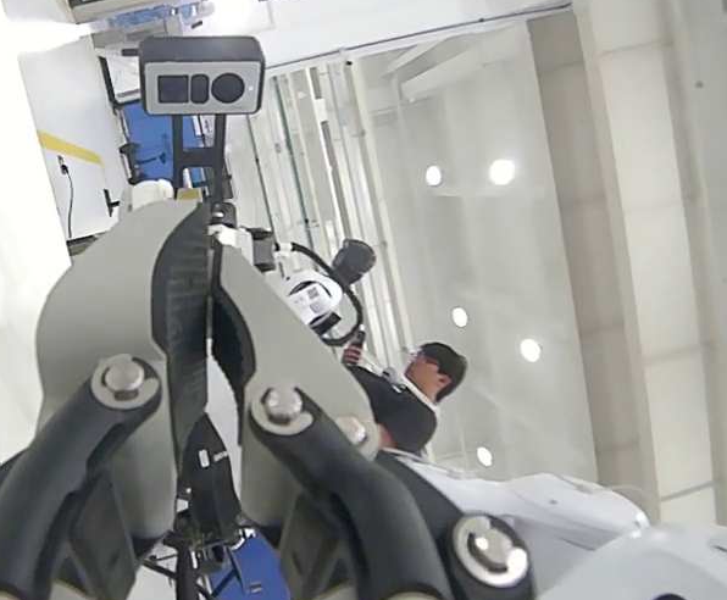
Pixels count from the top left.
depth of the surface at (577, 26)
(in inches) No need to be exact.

That's 148 in.

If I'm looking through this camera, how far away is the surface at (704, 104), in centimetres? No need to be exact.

Estimated at 361 cm.

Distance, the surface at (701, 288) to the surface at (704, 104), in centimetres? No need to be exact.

Roughly 108 cm.

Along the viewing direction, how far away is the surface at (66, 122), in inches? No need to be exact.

Close to 131 in.

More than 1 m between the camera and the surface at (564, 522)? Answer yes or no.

No.

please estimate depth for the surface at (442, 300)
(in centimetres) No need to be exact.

It's about 591 cm away.

